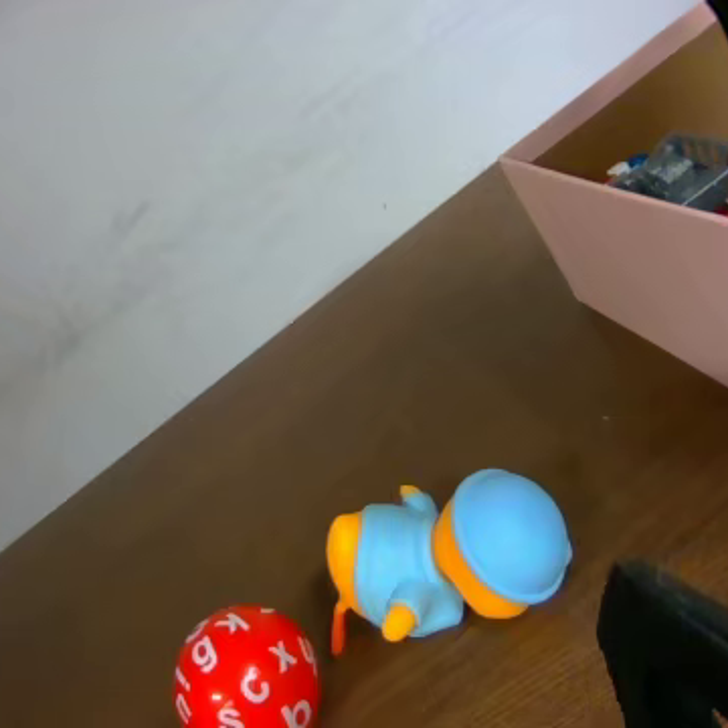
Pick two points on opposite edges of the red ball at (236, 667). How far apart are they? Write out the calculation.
Real span: about 5.9 cm
Opposite edges: (176, 667), (316, 667)
Apparent span = 316 - 176 = 140 px
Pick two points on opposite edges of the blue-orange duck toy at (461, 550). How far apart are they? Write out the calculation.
Real span: about 10.1 cm
Opposite edges: (333, 578), (564, 529)
Apparent span = sqrt((564 - 333)^2 + (578 - 529)^2) = 236 px
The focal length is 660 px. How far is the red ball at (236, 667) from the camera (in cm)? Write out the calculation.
Distance = focal length * real span / apparent span = 660 * 5.9 / 140 = 27.8 cm
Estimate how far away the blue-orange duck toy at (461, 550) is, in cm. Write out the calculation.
Distance = focal length * real span / apparent span = 660 * 10.1 / 236 = 28.2 cm
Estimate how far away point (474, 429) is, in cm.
36.8
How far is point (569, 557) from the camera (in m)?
0.257
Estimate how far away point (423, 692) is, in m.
0.270
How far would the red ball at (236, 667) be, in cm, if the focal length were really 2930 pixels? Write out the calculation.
Distance = focal length * real span / apparent span = 2930 * 5.9 / 140 = 123.5 cm
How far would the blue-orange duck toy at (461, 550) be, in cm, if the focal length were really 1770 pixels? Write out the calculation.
Distance = focal length * real span / apparent span = 1770 * 10.1 / 236 = 75.8 cm
